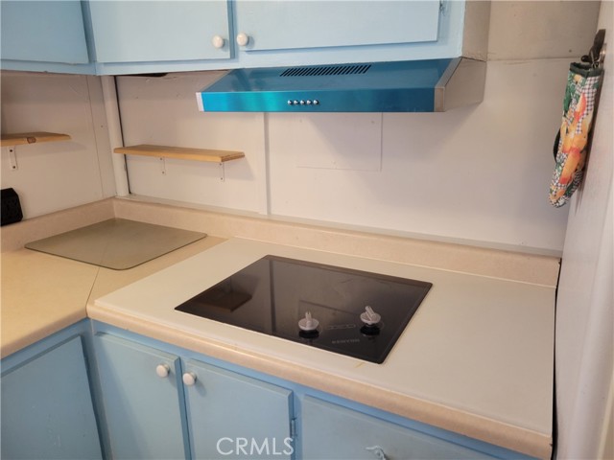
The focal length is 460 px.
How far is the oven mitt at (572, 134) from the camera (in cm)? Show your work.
Opposite edges: (587, 64), (558, 207)
Real size ≈ 28.0 cm
Size in pixels = √((587 − 558)² + (207 − 64)²) = 146 px
Distance from the camera = focal length × real size ÷ size in pixels = 460 × 28.0 ÷ 146 = 88.2 cm
